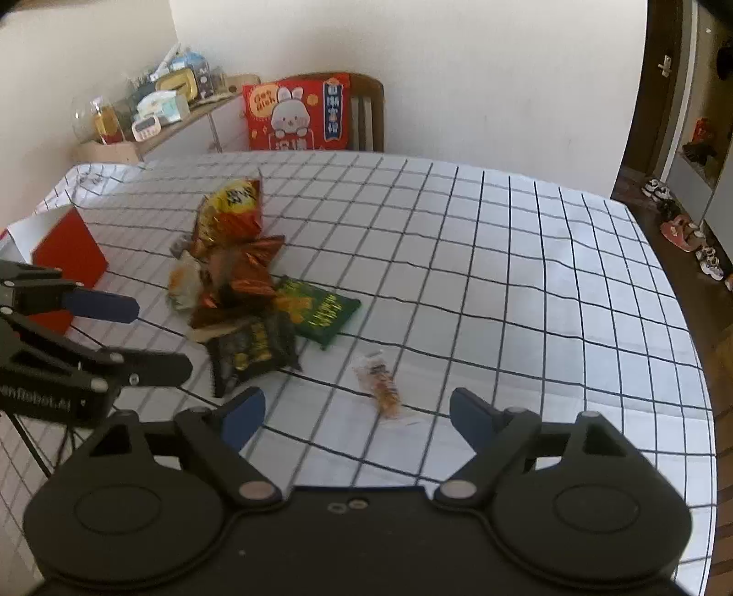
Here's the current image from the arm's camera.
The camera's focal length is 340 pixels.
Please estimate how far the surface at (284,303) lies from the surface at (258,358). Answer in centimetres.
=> Somewhere around 5.5 centimetres.
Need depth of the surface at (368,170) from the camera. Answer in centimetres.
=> 40.5 centimetres or so.
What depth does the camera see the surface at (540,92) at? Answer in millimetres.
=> Approximately 623 millimetres.
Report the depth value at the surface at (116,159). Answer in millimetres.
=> Close to 566 millimetres.
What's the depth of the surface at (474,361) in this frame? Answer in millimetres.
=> About 224 millimetres from the camera.
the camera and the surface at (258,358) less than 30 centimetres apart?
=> Yep.
